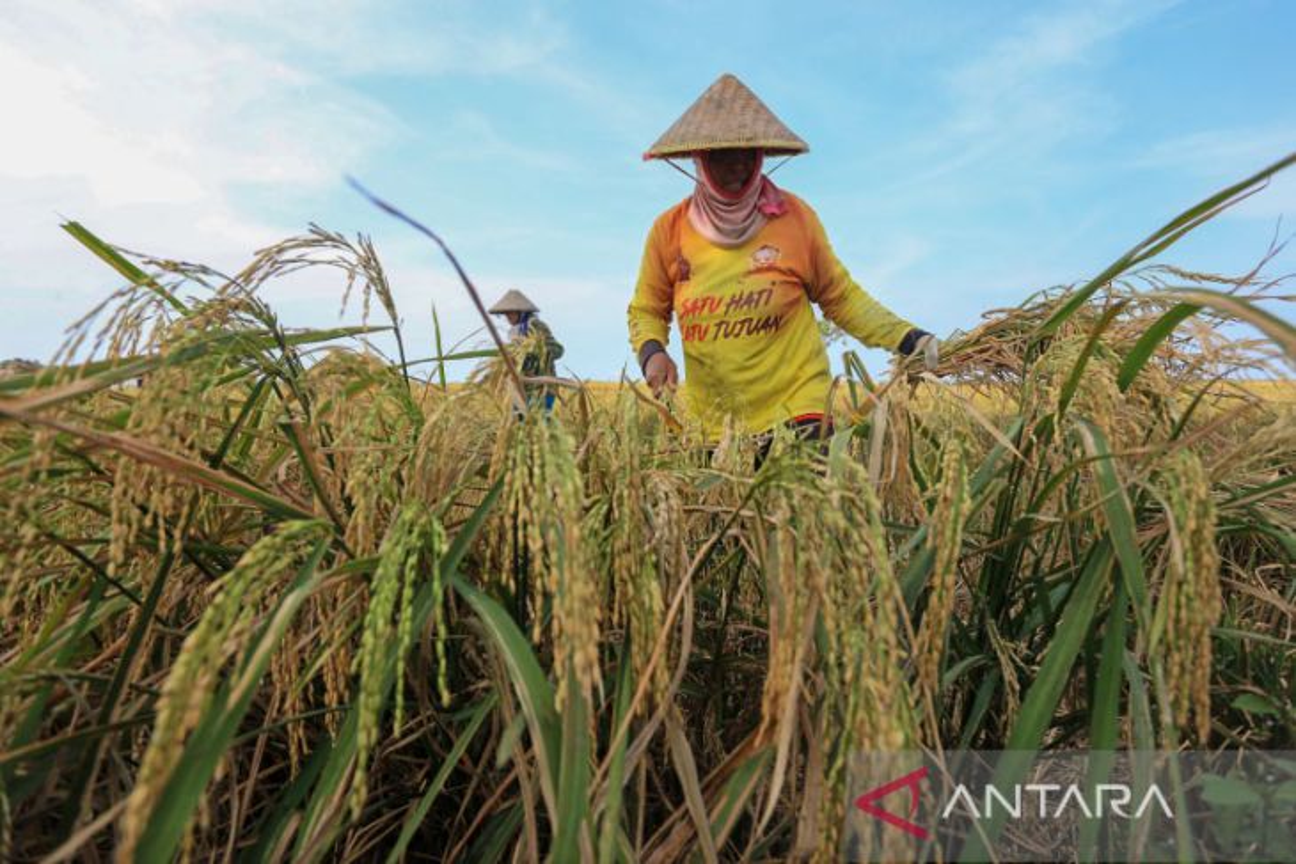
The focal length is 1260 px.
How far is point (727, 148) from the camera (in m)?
3.170
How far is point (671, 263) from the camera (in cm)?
338.4
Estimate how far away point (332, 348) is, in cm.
168.5
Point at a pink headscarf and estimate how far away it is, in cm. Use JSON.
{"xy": [734, 206], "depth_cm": 323.7}
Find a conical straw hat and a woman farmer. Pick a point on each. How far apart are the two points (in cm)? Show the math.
Conical straw hat: pixel (727, 125), depth ≈ 322.9 cm
Woman farmer: pixel (746, 277), depth ≈ 322.3 cm
Offset in the image plane ≈ 39.6 cm
Depth offset = 322.9 − 322.3 = 0.6 cm
Total distance = √(offset in the image plane² + depth offset²) = √(39.6² + 0.6²) = 39.6 cm
